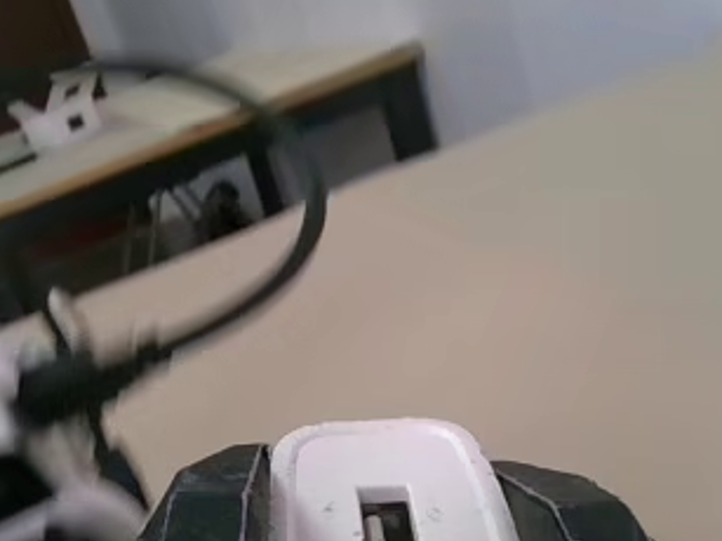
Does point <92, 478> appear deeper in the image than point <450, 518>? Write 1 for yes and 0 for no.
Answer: 1
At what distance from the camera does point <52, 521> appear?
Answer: 19.1 centimeters
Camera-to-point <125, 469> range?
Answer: 24.5 centimeters
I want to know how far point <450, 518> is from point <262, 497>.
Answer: 1.7 centimeters
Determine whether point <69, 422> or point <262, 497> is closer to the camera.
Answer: Point <262, 497>
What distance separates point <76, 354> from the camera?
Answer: 17.7 centimeters
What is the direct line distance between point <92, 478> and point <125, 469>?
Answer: 2.8 centimeters
